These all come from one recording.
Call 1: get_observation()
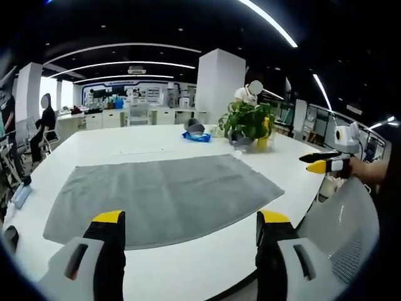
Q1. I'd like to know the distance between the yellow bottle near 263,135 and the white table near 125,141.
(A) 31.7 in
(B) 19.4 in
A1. A

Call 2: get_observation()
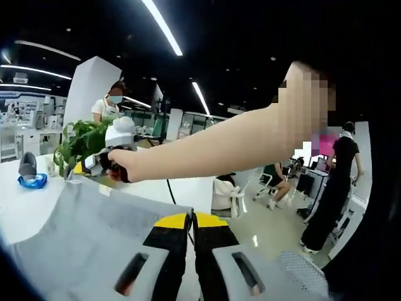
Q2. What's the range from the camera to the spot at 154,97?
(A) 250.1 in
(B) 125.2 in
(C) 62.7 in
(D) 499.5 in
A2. C

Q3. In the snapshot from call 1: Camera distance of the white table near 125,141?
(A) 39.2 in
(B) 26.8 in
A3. B

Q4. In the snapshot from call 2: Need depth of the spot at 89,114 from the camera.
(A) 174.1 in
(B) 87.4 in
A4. B

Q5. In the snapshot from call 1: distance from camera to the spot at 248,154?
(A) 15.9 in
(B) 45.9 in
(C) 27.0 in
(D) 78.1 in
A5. C

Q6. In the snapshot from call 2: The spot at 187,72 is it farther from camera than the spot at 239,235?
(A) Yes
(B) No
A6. A

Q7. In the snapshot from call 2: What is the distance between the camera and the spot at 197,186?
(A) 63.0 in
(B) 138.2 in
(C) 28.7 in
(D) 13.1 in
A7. C

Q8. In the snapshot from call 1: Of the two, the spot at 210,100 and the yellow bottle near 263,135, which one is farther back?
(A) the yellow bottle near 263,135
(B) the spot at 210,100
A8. B

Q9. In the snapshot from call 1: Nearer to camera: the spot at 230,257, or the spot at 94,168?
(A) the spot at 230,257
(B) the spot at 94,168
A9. A

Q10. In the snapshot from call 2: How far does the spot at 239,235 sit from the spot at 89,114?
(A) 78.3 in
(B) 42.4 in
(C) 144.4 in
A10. C

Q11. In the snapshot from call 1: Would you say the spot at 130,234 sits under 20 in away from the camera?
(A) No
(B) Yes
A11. B

